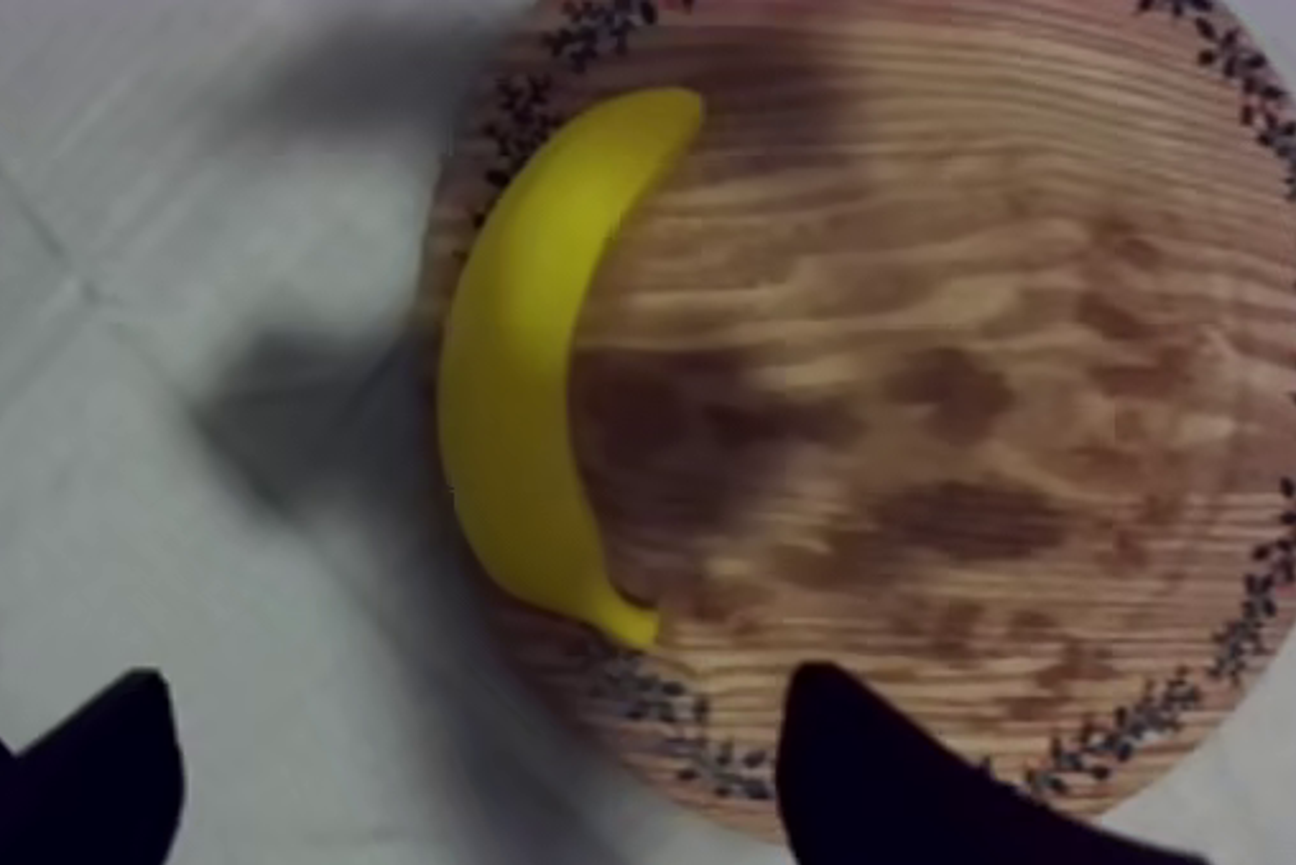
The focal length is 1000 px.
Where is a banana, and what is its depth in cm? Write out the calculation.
Position in the image: (514, 384)
Edge pixels: (540, 608), (579, 114)
Size in pixels = √((579 - 540)² + (608 - 114)²) = 496 px
Physical size ≈ 12.8 cm
Depth = focal length × physical size / size in pixels = 1000 × 12.8 / 496 = 25.8 cm
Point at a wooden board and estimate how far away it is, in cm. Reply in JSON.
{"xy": [963, 384], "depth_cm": 26.1}
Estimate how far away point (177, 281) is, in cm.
27.6
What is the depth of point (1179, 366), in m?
0.252
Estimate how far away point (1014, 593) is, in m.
0.267
